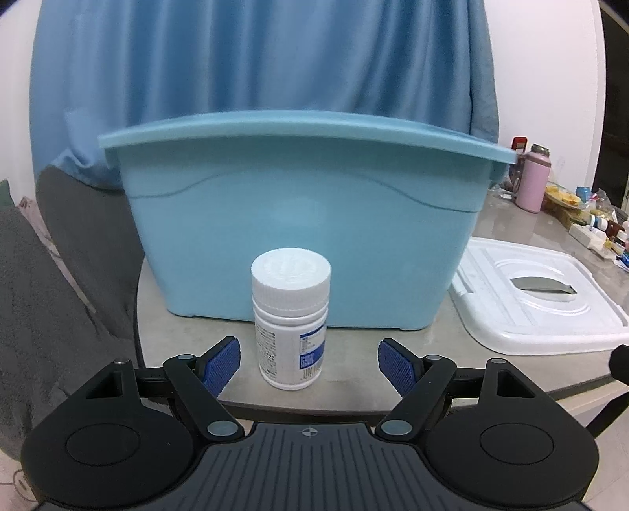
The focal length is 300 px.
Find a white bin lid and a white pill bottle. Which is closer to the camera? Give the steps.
White bin lid: at (536, 330), depth ≈ 23.5 cm
White pill bottle: at (289, 279), depth ≈ 16.2 cm
Comparison: 16.2 < 23.5
Closer: white pill bottle
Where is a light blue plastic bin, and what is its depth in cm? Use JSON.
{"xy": [383, 195], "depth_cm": 18.0}
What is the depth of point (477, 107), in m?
0.651
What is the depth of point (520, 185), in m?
0.647
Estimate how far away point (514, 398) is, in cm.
6.2
